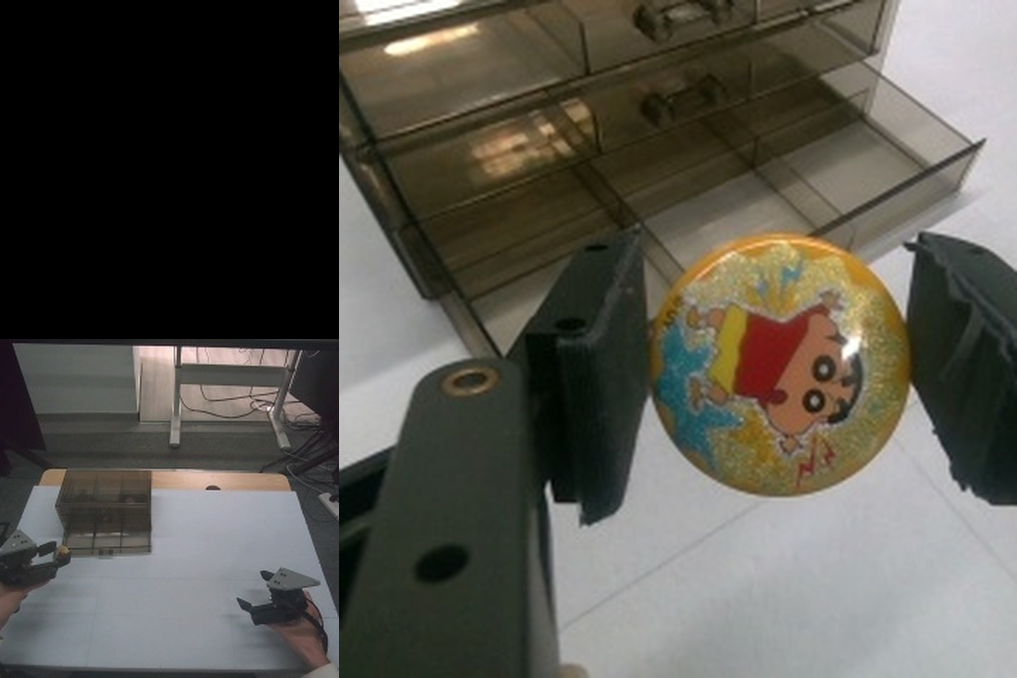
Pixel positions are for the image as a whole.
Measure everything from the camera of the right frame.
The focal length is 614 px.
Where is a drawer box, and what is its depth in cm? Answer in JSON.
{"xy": [605, 117], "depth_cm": 22.4}
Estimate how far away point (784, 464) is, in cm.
10.4
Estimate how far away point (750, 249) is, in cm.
10.6
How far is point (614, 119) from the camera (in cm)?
22.7
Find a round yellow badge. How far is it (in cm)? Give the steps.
Pixel: (780, 366)
Edge pixels: (780, 236), (780, 495)
Apparent size = 495 - 236 = 259 px
Real size ≈ 4.5 cm
Distance from the camera = focal length · real size / apparent size = 614 · 4.5 / 259 = 10.7 cm
